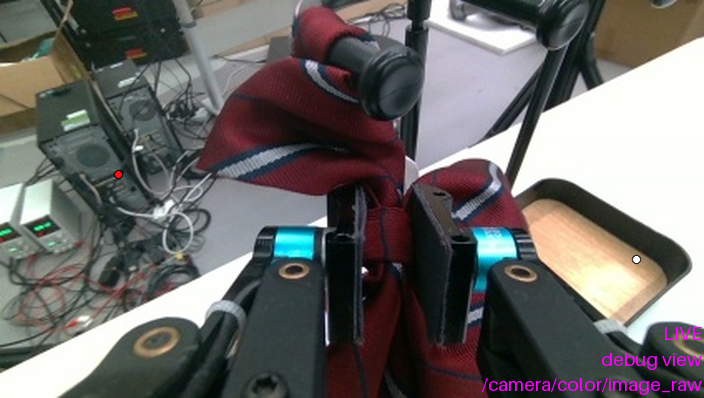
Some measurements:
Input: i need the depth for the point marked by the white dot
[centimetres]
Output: The photo places the point marked by the white dot at a depth of 23.1 cm.
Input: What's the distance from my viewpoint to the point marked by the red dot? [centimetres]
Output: Judging by eye, the point marked by the red dot is 116.7 cm from the camera.
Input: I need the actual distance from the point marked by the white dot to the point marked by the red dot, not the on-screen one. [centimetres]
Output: Going straight from the point marked by the white dot to the point marked by the red dot covers 133.5 cm.
